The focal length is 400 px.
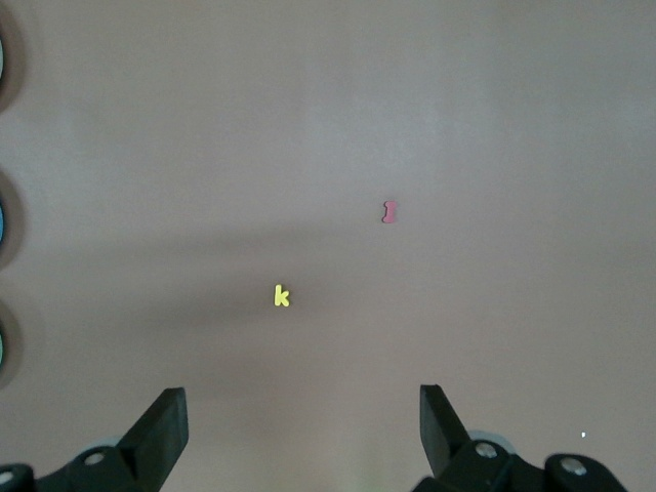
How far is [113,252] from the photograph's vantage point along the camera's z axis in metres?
0.609

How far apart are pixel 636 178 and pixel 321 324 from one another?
0.541 meters

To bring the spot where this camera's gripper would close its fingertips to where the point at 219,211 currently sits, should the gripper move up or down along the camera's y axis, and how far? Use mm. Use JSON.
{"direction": "up", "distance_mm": 115}

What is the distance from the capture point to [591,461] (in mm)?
96

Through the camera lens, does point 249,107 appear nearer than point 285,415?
Yes

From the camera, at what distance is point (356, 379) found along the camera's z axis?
25.71 inches

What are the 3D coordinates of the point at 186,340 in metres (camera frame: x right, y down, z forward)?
(-0.231, 0.150, 0.635)

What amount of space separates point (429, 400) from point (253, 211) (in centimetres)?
50.2

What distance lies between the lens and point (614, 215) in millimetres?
619

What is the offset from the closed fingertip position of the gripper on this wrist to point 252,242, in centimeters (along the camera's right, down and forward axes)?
(-10.9, -6.8, 44.8)

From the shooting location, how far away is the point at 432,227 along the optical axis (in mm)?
615

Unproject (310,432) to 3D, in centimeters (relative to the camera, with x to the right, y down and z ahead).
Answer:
(-3.4, 31.1, 66.6)

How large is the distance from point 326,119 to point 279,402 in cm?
45.8

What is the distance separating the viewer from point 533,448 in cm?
68.2

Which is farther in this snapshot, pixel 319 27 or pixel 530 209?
pixel 530 209

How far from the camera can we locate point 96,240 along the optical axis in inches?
23.83

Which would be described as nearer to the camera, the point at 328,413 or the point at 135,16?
the point at 135,16

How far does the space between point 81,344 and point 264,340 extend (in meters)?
0.295

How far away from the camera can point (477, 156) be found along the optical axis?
59.9 centimetres

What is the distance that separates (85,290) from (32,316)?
0.097m

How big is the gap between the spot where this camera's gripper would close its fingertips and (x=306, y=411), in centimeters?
54.1

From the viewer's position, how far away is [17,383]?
0.639m

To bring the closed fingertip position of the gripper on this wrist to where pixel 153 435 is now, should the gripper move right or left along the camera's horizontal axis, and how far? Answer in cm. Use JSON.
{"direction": "left", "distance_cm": 4.4}

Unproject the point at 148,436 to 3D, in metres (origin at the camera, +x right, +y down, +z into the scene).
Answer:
(-0.055, 0.056, 0.118)

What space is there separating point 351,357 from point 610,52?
604 millimetres
